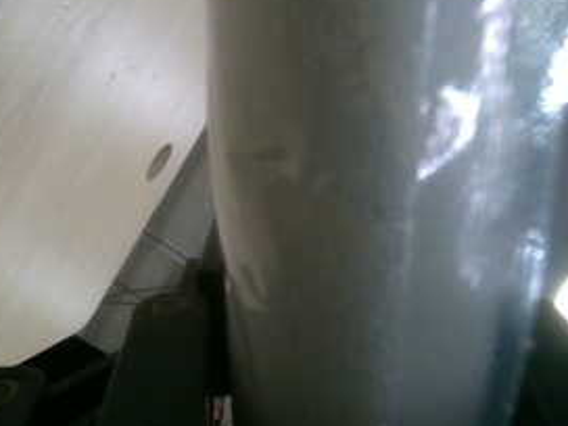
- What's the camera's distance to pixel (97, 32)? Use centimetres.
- Approximately 26.6 centimetres.
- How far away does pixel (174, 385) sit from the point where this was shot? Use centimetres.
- Approximately 6.0 centimetres.
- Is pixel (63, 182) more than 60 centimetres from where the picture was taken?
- No.
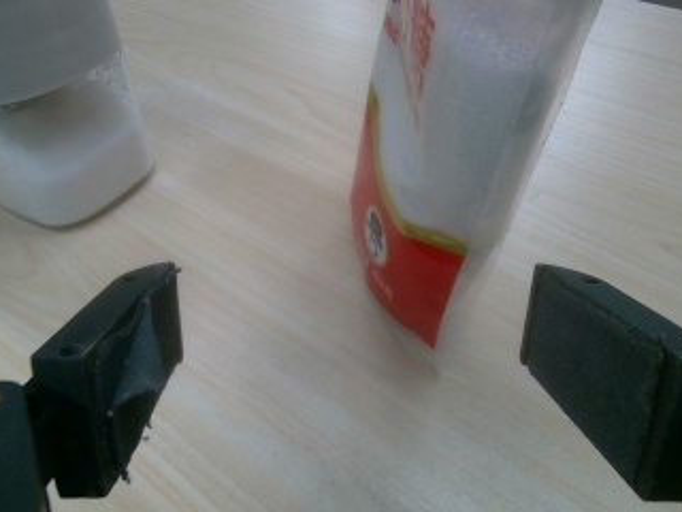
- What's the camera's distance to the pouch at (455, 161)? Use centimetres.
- Approximately 12.0 centimetres.
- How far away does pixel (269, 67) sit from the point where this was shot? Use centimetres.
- Approximately 32.8 centimetres.
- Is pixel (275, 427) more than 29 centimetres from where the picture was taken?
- No.
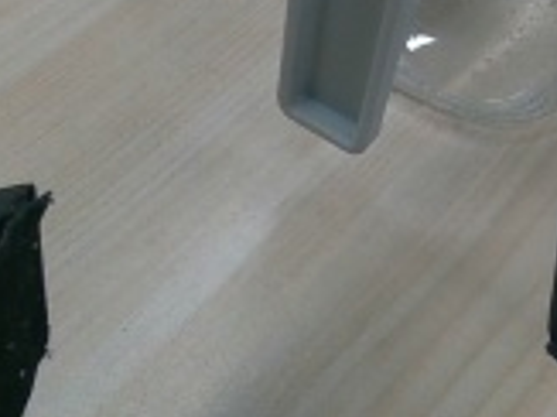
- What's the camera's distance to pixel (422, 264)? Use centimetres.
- Approximately 16.6 centimetres.
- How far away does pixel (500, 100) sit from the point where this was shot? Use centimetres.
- Approximately 18.9 centimetres.
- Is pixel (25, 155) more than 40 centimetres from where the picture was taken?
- No.
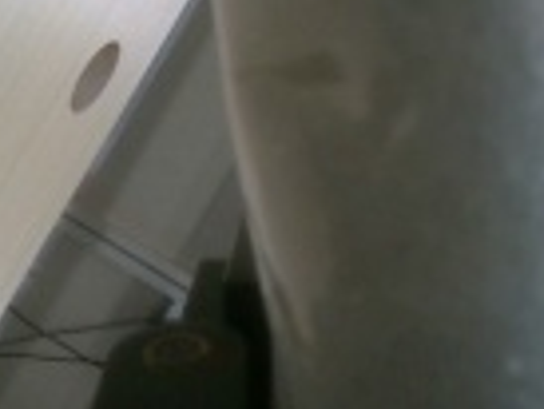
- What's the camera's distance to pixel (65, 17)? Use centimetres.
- Approximately 39.5 centimetres.
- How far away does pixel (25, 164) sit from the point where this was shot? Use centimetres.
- Approximately 44.9 centimetres.
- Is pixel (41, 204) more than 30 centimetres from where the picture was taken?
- Yes.
